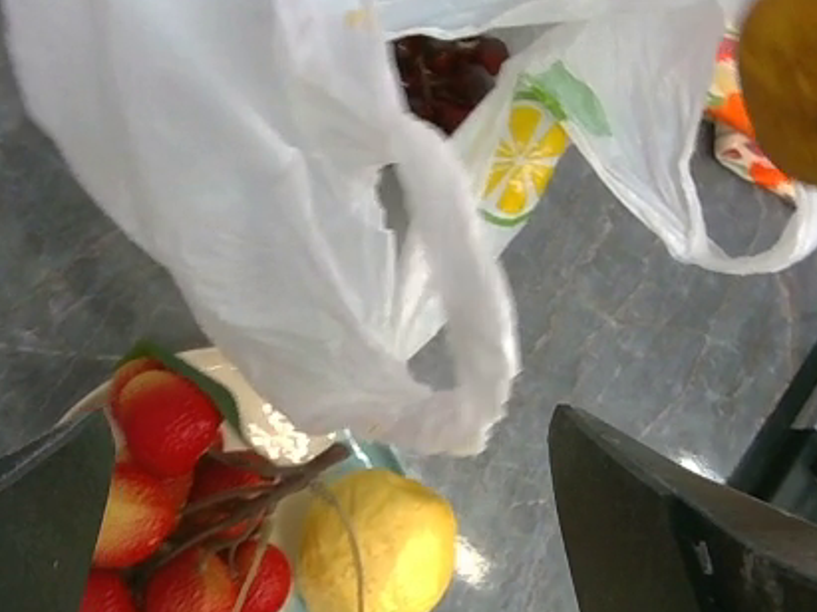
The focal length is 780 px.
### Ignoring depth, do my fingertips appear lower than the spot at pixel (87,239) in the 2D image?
Yep

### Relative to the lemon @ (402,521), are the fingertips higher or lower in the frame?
Higher

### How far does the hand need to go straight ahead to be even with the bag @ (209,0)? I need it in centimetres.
About 19.2 cm

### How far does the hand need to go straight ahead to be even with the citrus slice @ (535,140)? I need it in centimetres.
About 22.8 cm

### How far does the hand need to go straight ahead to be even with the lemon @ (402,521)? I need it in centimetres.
About 7.4 cm

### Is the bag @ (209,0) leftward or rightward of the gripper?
Left

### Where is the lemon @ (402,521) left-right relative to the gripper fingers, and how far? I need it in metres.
Right: 0.031 m

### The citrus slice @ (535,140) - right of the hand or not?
Yep

